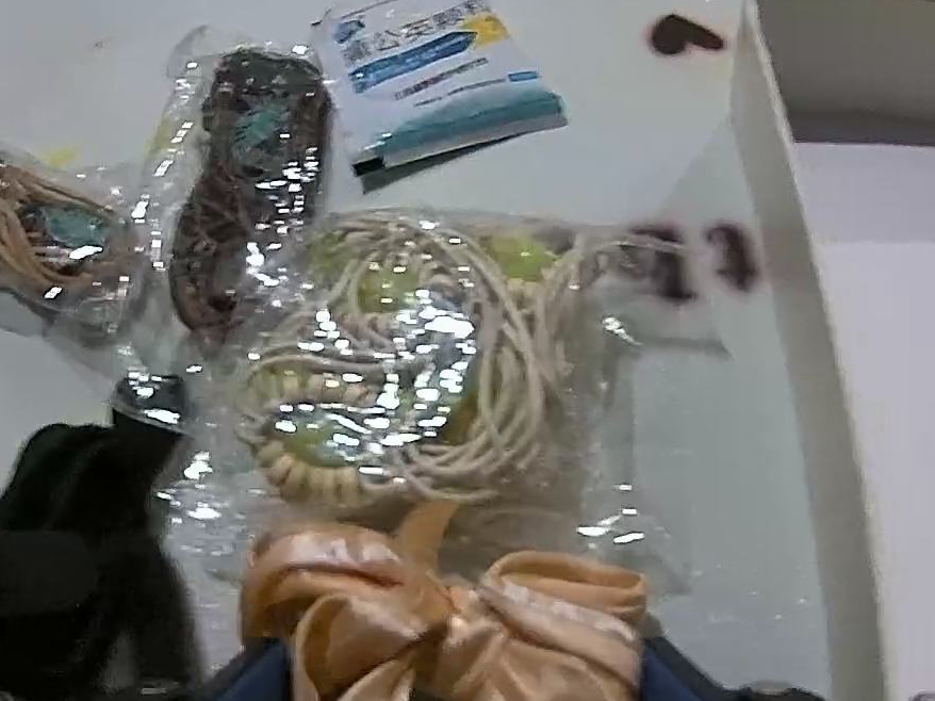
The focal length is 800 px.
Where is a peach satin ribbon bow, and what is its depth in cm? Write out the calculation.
Location: (536, 651)
Opposite edges: (242, 596), (638, 682)
Size in the image = sqrt((638 - 242)^2 + (682 - 596)^2) = 405 px
Real size: about 7.0 cm
Depth = focal length * real size / size in the image = 800 * 7.0 / 405 = 13.8 cm
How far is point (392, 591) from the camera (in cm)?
13.2
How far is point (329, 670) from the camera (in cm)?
12.8
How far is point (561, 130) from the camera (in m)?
0.239
